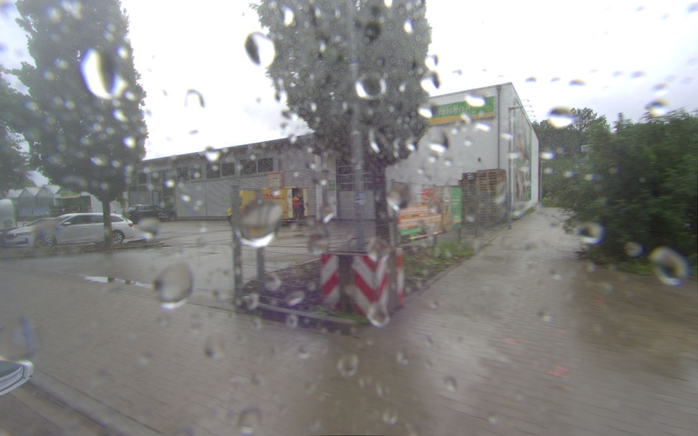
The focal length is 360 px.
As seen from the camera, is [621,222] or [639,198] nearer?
[621,222]

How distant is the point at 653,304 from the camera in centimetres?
500

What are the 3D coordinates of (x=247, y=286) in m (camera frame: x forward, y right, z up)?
(6.03, -1.72, -1.00)

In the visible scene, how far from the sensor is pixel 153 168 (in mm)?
41659

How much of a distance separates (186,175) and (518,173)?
39.4 metres

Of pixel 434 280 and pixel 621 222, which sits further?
pixel 621 222

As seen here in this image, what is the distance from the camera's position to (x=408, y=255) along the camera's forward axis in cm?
815

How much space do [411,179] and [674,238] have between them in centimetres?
1869

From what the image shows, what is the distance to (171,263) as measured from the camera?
9.77 metres

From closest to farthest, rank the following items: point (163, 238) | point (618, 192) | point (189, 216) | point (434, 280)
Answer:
point (434, 280), point (618, 192), point (163, 238), point (189, 216)

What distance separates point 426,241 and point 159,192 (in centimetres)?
4853

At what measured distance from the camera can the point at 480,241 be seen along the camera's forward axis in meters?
11.9

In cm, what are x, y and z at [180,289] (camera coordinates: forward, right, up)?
(667, -316, -116)

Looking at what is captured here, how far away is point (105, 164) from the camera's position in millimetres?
13889

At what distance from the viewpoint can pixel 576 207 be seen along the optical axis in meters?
8.61

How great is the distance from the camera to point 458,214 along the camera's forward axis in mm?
11171

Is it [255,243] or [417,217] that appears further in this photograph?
[417,217]

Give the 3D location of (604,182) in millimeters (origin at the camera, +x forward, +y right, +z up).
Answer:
(7543, 5396, 850)

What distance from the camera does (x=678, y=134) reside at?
7531mm

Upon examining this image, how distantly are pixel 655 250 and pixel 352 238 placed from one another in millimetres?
9977

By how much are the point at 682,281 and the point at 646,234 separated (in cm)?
117

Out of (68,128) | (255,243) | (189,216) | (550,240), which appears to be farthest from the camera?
(189,216)

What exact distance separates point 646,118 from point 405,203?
198 inches
